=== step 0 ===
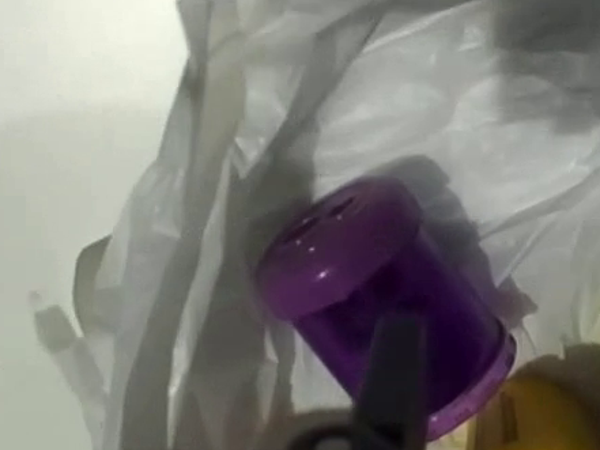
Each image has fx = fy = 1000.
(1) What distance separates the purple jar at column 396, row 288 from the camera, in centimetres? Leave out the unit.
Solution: 24.4
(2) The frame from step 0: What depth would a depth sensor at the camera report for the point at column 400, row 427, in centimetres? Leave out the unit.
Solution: 12.6
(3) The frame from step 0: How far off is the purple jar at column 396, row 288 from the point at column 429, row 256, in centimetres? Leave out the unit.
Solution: 1.2
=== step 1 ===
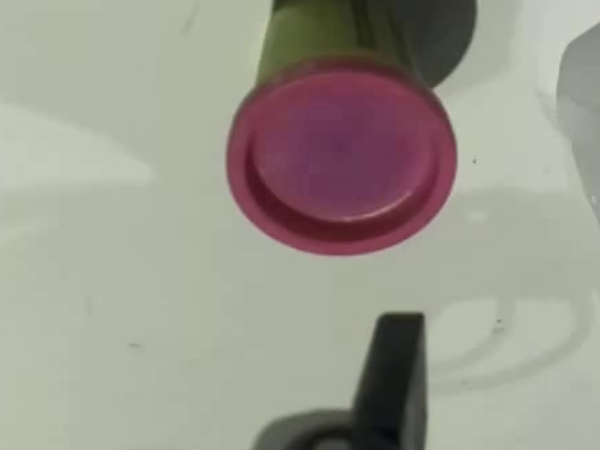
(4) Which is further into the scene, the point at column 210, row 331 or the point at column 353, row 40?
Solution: point at column 210, row 331
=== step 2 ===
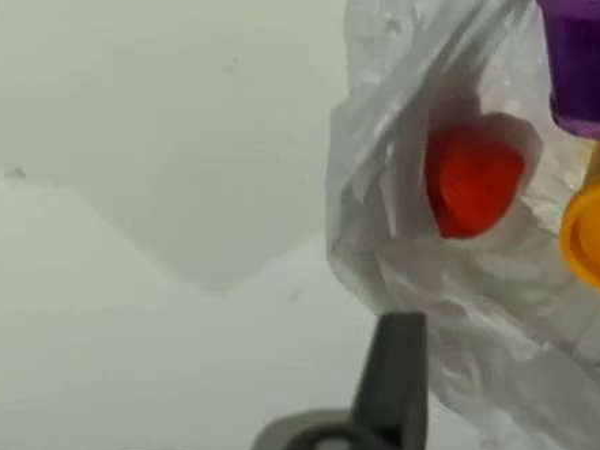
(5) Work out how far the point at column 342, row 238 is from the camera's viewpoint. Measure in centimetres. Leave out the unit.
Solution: 31.8
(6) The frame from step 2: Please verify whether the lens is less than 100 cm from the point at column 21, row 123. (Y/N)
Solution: Y.
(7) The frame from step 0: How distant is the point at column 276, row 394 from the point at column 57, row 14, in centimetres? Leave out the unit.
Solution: 11.6
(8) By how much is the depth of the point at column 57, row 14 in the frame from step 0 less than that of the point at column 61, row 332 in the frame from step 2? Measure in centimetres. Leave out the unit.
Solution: 28.4
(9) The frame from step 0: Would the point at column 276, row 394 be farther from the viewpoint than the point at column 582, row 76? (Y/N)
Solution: Y.
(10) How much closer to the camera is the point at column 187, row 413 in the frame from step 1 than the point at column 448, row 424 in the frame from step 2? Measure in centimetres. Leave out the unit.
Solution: 15.7
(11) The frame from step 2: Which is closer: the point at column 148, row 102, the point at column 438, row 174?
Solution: point at column 438, row 174
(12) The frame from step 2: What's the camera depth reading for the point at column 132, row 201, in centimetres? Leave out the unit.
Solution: 47.4
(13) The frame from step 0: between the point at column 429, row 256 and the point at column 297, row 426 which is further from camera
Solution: point at column 297, row 426
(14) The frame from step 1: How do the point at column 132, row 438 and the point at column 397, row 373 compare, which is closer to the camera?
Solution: point at column 397, row 373
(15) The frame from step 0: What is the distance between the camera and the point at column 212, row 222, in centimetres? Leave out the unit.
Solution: 22.1
